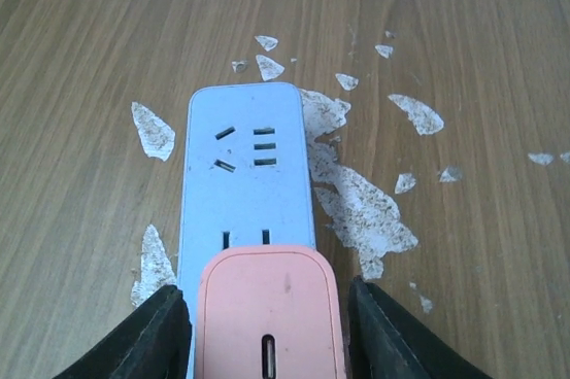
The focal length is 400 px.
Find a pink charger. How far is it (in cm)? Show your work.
Location: (269, 346)
Edges: (196, 329), (340, 329)
Size in pixels = 340 - 196 = 144 px
Actual size ≈ 2.7 cm
Depth = focal length × actual size / size in pixels = 400 × 2.7 / 144 = 7.5 cm
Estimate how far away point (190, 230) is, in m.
0.131
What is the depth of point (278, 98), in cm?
15.4
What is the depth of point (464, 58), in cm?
19.2
